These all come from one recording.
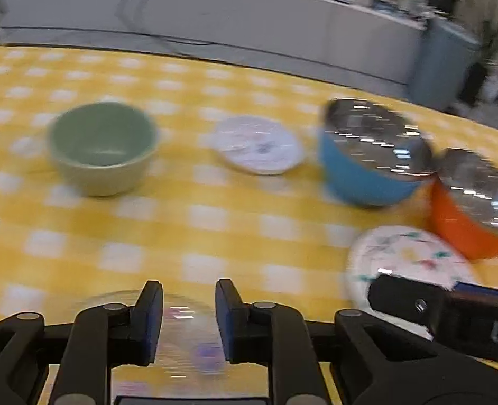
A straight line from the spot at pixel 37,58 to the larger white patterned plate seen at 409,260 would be 533 mm long.
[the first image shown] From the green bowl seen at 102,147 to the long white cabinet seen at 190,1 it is 1371 mm.
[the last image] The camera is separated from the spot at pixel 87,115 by 324 mm.
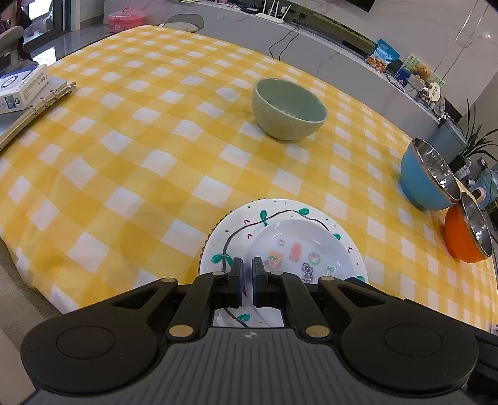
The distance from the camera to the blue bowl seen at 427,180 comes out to 252 mm.
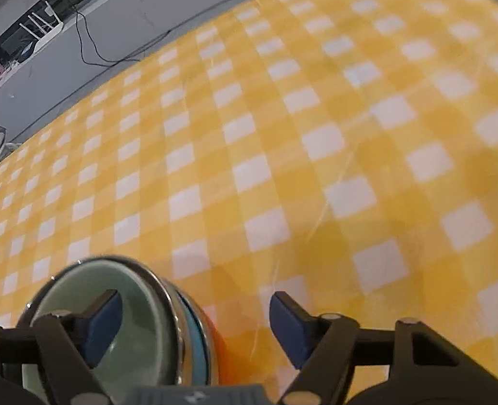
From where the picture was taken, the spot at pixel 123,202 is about 336 mm away.
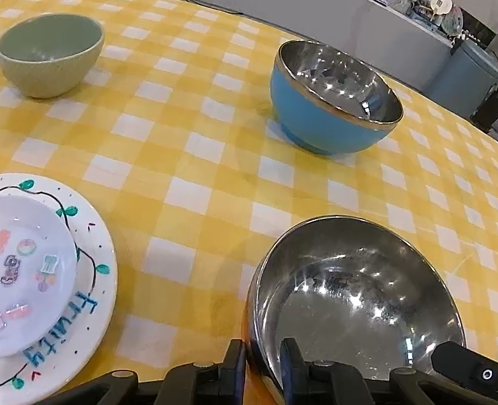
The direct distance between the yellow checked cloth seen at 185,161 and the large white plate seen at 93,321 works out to 149 mm.
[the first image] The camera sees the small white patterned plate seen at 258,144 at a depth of 418 mm.
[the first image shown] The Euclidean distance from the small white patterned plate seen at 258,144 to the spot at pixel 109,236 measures 195 mm.
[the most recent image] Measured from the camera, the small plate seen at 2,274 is 166 mm away.
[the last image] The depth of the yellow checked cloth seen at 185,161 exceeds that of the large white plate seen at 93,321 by 116 mm.
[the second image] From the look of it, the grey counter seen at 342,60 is 1215 mm from the camera.
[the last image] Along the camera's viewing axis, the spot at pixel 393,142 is 410 mm out.
